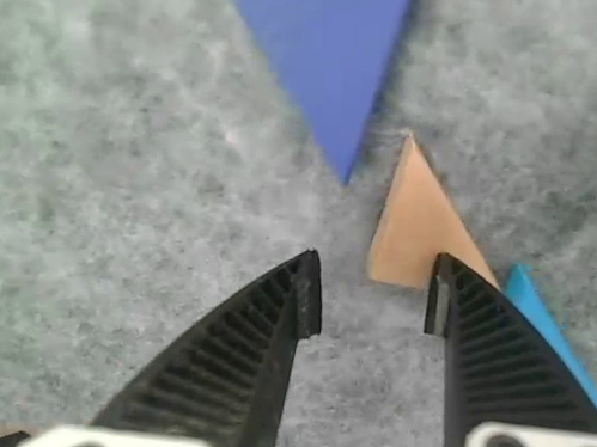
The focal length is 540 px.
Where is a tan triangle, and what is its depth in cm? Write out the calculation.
Location: (421, 226)
Endpoints: (368, 259), (454, 210)
Apparent size = sqrt((454 - 368)^2 + (259 - 210)^2) = 99 px
Actual size: about 2.3 cm
Distance = focal length * actual size / apparent size = 540 * 2.3 / 99 = 12.5 cm
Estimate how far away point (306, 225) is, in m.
0.125
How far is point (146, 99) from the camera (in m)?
0.113
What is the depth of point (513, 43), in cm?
11.0
